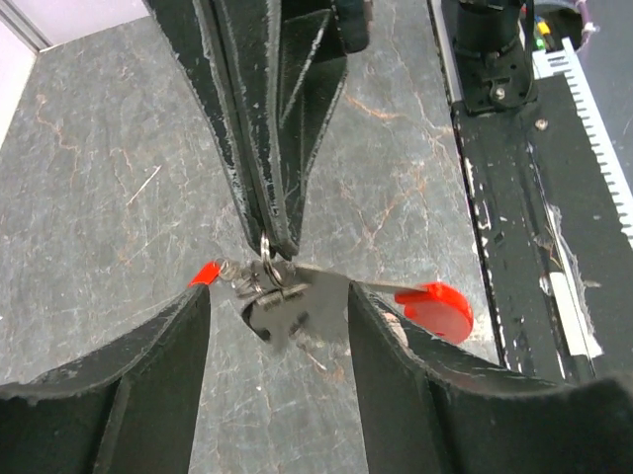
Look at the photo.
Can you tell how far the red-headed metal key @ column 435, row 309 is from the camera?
164mm.
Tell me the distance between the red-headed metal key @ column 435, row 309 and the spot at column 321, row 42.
105mm.
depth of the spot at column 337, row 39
150mm.
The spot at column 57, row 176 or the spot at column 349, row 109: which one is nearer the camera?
The spot at column 349, row 109.
